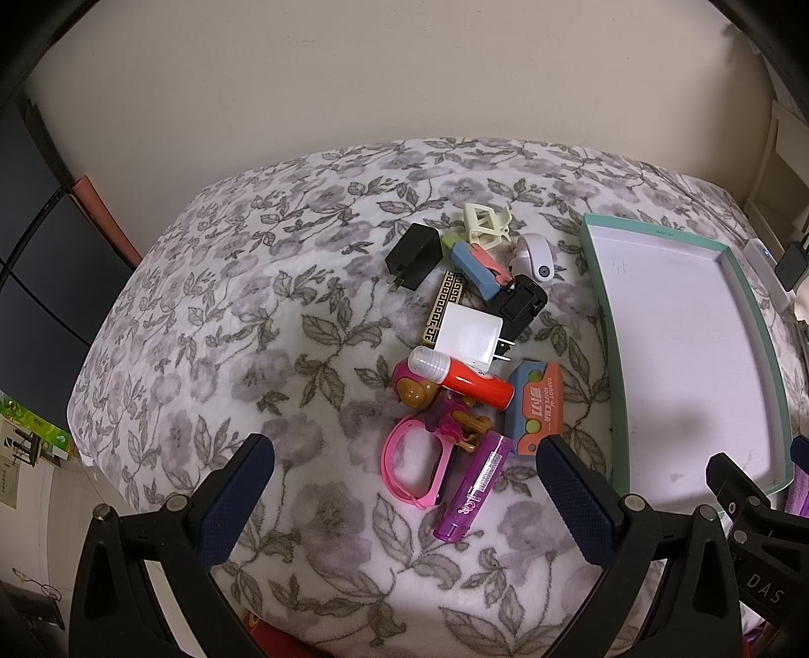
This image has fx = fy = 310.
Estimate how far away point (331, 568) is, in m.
0.178
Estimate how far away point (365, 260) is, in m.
0.325
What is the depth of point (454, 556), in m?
0.171
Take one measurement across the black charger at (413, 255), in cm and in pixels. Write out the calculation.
Real span ≈ 4.3 cm
Opposite edges: (397, 242), (431, 271)
Span in pixels = √((431 − 397)² + (271 − 242)²) = 45 px
